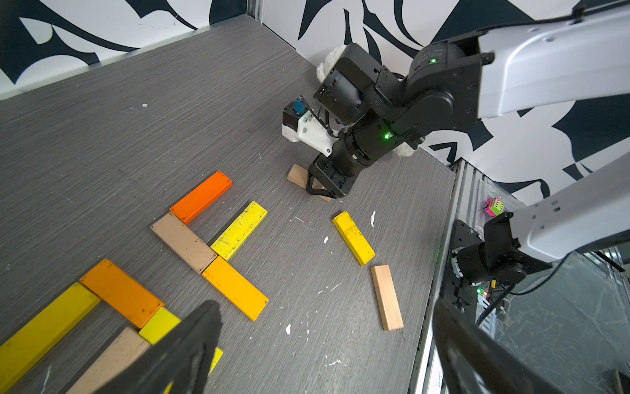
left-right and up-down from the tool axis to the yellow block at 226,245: Left: 0.14 m, down: 0.12 m
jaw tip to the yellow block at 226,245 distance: 0.26 m
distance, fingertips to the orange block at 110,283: 0.30 m
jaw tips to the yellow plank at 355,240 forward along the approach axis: 0.25 m
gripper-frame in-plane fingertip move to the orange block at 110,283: Left: 0.24 m, down: 0.12 m
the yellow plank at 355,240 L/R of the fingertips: Right
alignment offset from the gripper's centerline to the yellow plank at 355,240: Right: 0.06 m, down: 0.16 m
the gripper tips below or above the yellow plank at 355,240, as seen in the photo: Below
